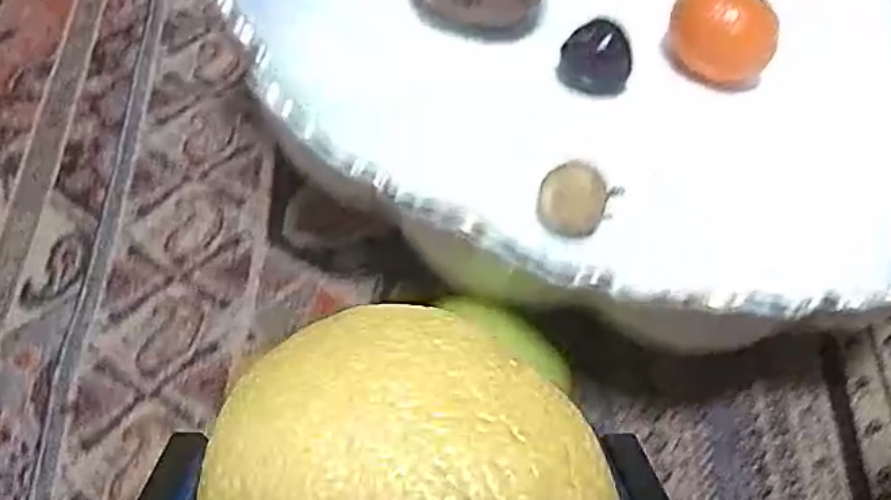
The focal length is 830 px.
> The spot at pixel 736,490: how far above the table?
0.000m
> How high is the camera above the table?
0.201m
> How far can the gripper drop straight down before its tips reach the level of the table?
0.079m
